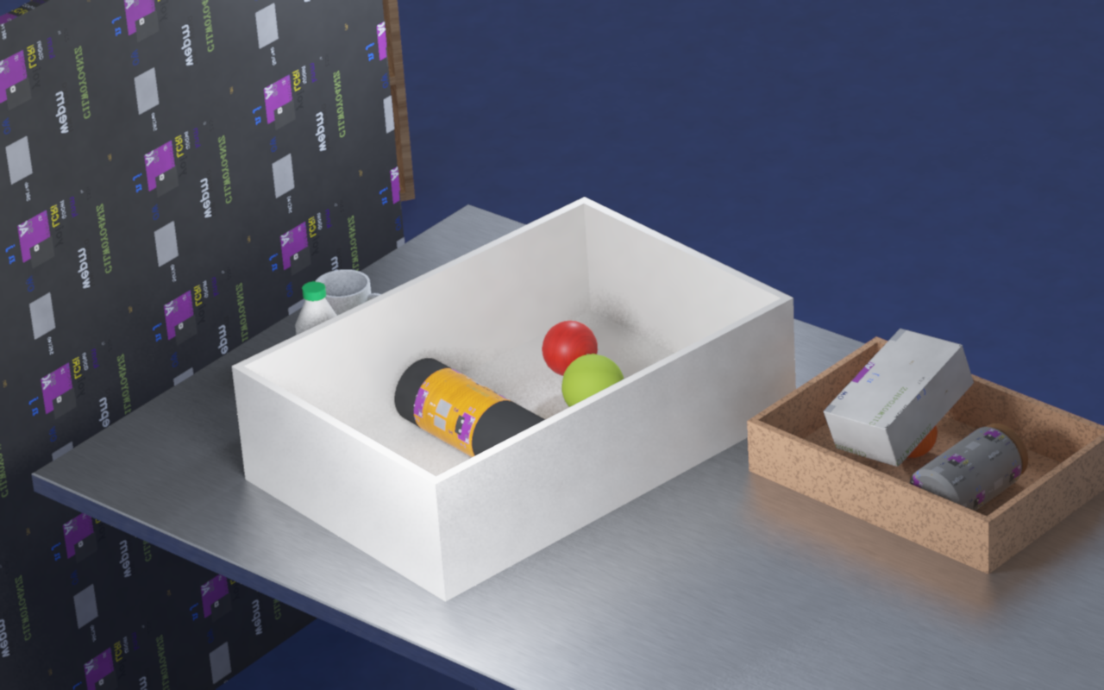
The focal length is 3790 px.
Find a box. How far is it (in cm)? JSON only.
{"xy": [899, 397], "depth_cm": 471.8}
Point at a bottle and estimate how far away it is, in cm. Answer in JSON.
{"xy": [458, 408], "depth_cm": 484.1}
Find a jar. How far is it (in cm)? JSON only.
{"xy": [975, 467], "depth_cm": 465.7}
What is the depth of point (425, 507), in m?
4.560
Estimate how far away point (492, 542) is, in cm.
462.8
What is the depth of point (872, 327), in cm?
636.6
